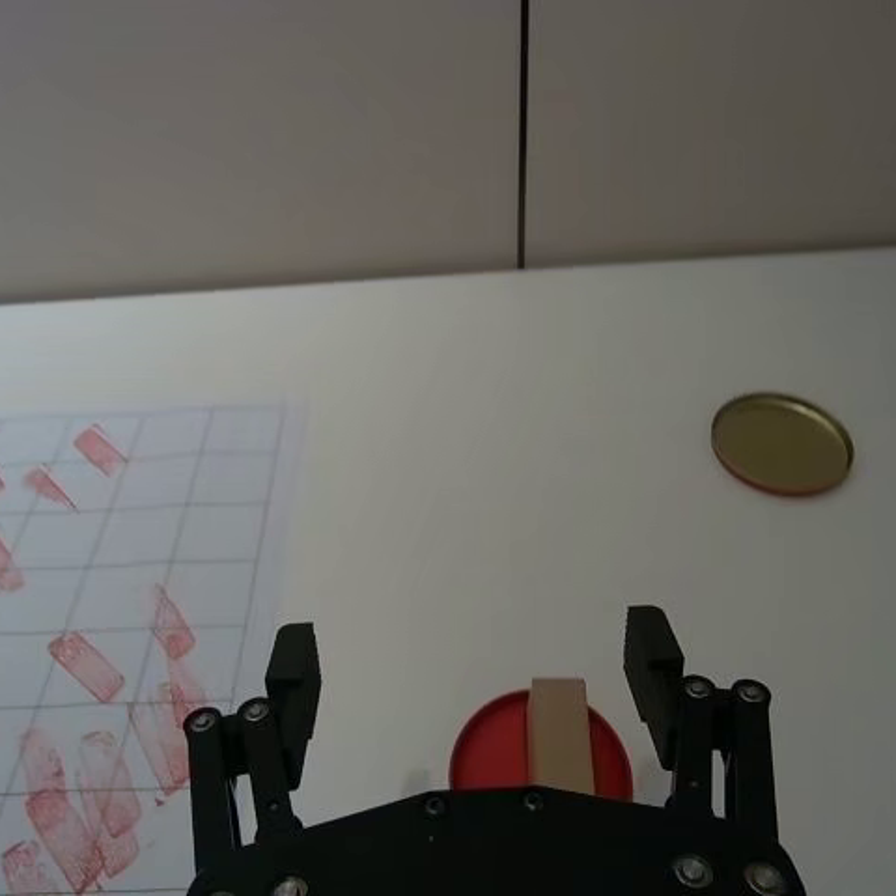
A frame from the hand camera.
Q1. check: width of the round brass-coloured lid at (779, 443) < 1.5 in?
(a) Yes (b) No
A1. b

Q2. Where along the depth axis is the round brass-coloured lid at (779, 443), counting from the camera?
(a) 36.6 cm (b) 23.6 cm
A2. a

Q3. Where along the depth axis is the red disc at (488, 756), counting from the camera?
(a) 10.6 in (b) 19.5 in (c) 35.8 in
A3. a

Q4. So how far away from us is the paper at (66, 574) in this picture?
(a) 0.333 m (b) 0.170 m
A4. a

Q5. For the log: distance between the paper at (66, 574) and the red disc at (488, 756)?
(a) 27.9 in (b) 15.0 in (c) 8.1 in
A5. c

